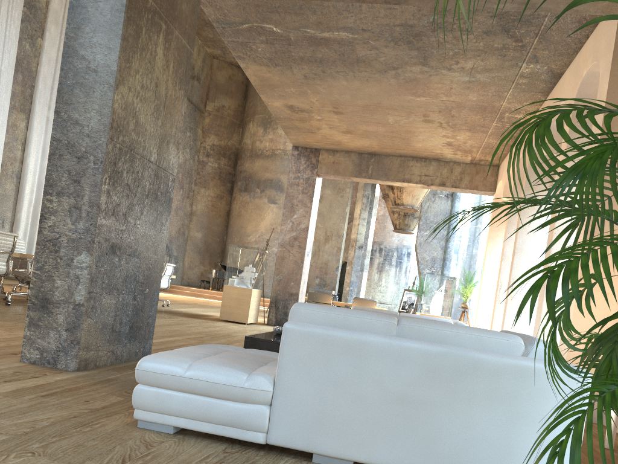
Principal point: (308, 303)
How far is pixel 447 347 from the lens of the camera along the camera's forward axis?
7.72ft

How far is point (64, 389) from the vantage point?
3.12 meters

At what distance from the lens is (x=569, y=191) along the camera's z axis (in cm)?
136

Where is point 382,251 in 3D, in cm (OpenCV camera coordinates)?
(338, -241, 2426)

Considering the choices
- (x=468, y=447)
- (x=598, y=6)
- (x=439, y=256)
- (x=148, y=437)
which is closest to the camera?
(x=468, y=447)

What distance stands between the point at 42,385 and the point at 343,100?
668 cm

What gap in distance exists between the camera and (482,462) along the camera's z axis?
2297mm

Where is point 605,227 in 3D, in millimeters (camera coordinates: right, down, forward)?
(2639, -680, 4728)

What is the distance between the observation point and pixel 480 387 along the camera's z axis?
7.55 ft

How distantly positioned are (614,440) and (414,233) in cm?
2128

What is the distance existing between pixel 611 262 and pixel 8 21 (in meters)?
14.8

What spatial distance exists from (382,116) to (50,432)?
7773 mm

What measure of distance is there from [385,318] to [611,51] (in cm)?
403

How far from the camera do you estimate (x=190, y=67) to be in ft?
15.5

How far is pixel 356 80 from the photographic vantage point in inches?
294

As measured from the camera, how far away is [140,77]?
12.9 ft

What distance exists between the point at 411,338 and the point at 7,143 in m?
14.9

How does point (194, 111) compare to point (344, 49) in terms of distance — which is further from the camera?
point (194, 111)

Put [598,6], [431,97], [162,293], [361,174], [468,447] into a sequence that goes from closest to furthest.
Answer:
[468,447] < [598,6] < [431,97] < [361,174] < [162,293]

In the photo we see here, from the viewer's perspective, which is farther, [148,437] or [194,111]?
[194,111]

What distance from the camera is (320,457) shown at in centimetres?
243

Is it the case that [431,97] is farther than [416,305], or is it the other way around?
[416,305]

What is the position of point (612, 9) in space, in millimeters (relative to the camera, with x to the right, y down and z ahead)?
(2333, -2254, 4073)
